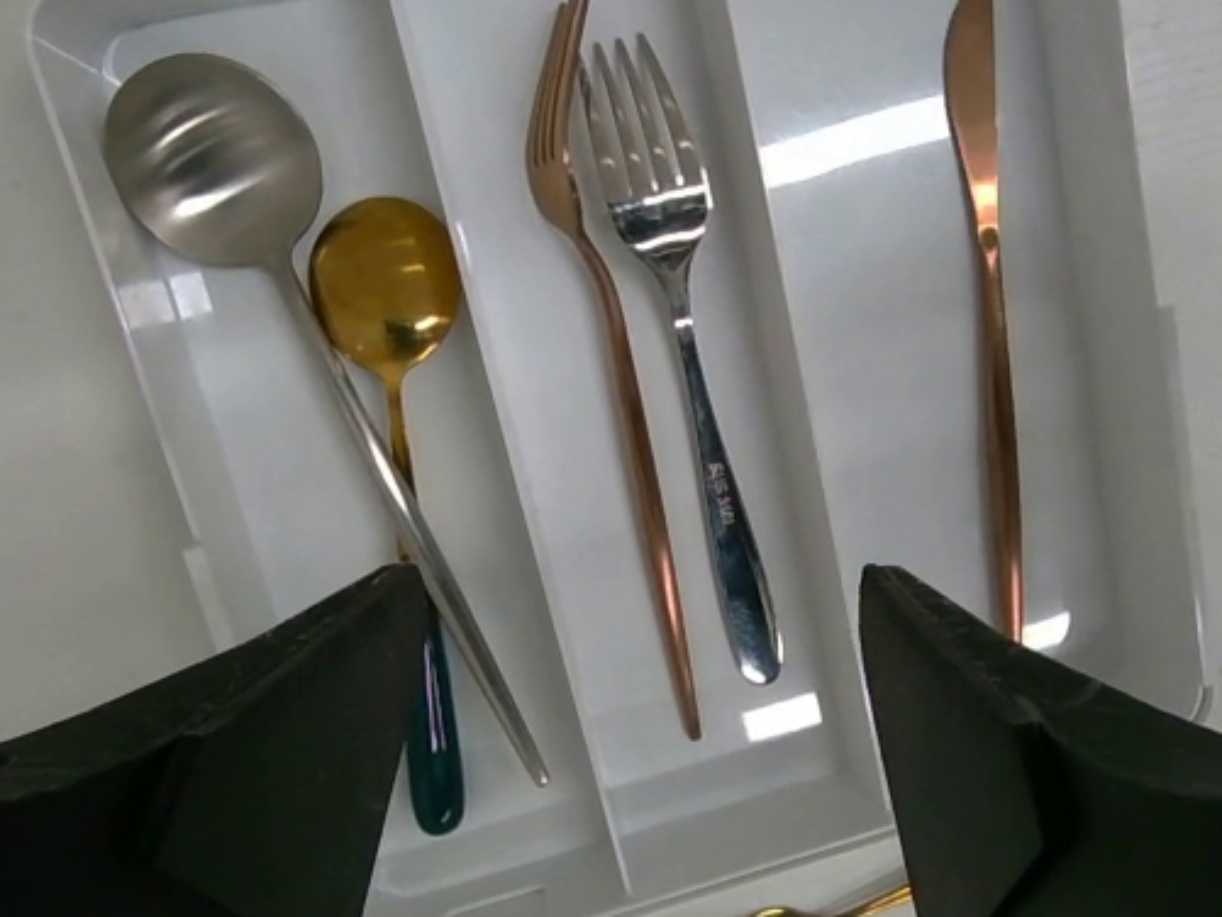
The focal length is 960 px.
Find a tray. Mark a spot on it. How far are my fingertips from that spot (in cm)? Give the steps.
Where the fingertips would meet: at (635, 586), depth ≈ 14.9 cm
Tray: at (793, 6), depth ≈ 26.6 cm
Forward = object depth − fingertip depth = 26.6 − 14.9 = 11.7 cm
Right of the fingertips ≈ 4.0 cm
Down from the fingertips ≈ -15.0 cm
Distance = √(forward² + right² + down²) = √(11.7² + 4.0² + (-15.0)²) = 19.4 cm
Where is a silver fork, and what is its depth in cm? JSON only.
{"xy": [657, 198], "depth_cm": 25.5}
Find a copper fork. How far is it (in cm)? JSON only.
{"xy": [550, 164], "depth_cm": 25.1}
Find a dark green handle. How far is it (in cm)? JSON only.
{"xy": [435, 771], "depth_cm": 27.9}
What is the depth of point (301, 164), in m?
0.241
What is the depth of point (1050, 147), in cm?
28.5
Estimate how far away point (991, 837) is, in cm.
8.8
